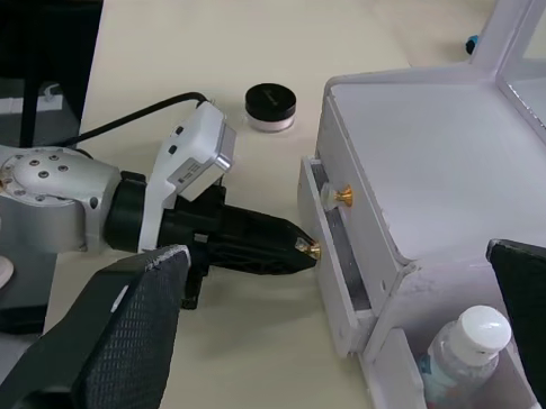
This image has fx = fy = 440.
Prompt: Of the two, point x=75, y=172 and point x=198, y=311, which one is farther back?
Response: point x=198, y=311

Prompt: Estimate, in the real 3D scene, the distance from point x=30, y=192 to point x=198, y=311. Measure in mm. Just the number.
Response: 132

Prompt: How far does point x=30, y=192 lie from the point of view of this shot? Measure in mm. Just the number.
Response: 258

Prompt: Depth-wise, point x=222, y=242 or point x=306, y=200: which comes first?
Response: point x=222, y=242

